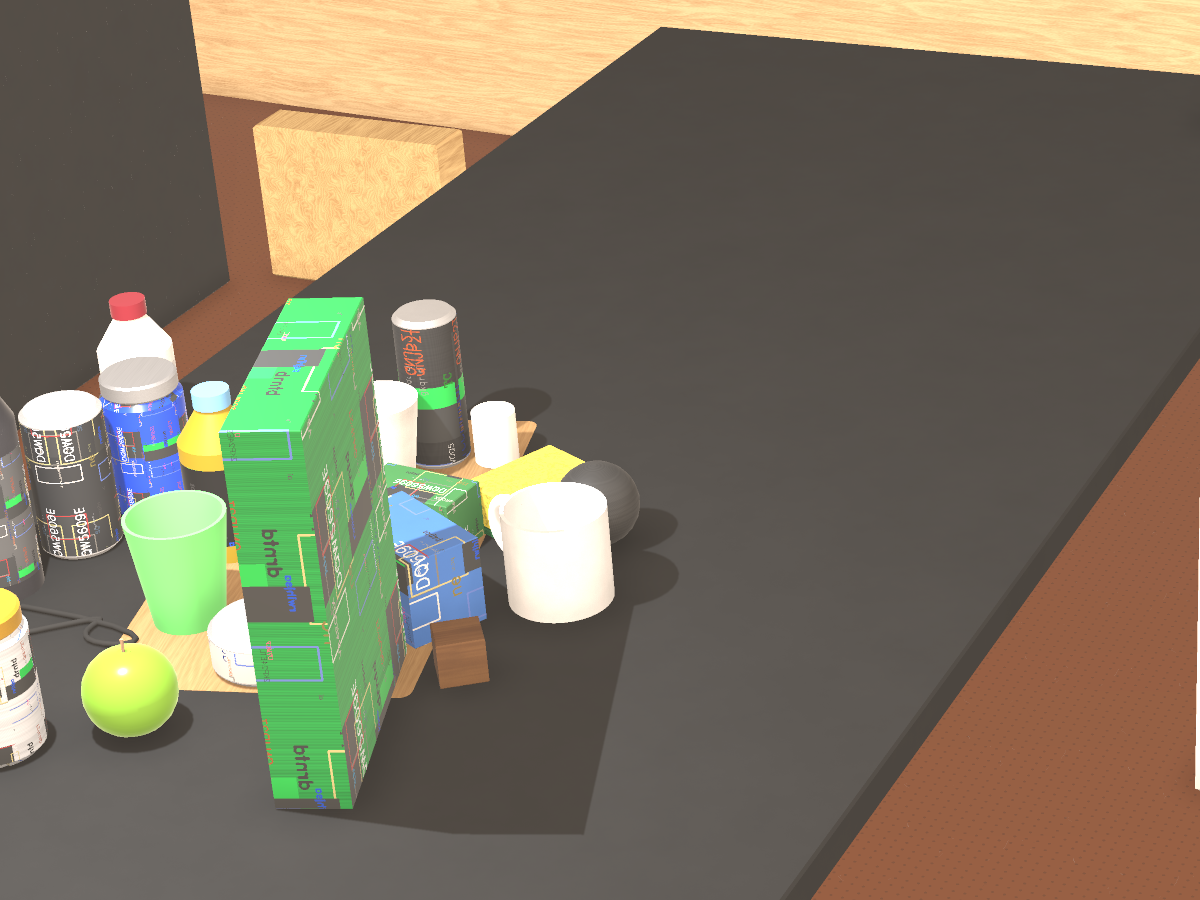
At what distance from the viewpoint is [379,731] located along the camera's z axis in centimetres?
208.0

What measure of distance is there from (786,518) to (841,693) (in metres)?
0.27

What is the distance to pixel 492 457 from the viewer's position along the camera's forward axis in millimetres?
2428

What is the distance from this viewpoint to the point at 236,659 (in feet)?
7.01

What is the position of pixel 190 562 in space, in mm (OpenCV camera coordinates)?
(-305, 84, 2190)

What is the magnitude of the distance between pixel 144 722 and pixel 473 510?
0.35 meters

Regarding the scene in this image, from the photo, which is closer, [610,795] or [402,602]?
[610,795]

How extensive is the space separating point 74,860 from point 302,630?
0.730 feet

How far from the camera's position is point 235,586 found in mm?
2287

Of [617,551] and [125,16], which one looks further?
[125,16]

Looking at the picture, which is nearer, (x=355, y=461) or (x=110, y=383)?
(x=355, y=461)

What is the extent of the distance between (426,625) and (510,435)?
290 millimetres

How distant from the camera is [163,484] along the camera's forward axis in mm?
2375

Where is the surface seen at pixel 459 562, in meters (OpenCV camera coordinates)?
(-0.104, 0.083, 2.177)

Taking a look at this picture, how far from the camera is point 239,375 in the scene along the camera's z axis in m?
2.64

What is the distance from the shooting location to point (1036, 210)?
283.4 cm

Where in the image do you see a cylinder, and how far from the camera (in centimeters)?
[494, 433], 241.8 centimeters

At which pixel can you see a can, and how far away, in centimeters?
[433, 380], 240.0 centimeters

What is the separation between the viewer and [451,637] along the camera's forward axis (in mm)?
2120
